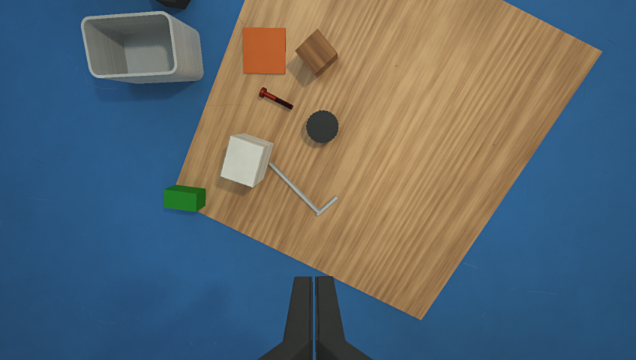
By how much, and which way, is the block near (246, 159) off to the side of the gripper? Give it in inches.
2.7 in left.
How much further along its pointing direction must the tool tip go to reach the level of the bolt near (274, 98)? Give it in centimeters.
24.3 cm.
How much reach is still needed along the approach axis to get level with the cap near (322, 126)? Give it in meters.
0.223 m.
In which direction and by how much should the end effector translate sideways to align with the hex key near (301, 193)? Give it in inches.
0.5 in left.
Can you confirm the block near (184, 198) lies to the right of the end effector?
No.
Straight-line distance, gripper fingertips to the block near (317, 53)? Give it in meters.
0.242 m.
